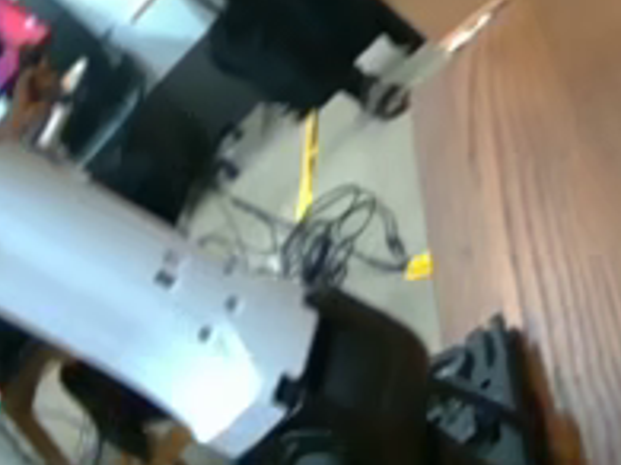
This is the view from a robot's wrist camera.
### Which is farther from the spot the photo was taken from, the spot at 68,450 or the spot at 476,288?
the spot at 68,450

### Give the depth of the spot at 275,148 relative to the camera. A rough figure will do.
4.0 m

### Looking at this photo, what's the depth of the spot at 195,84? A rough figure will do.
4.1 m

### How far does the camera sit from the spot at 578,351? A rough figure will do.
0.6 m

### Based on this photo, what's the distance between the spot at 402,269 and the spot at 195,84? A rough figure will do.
1.6 m

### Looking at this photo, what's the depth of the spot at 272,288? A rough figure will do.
0.4 m

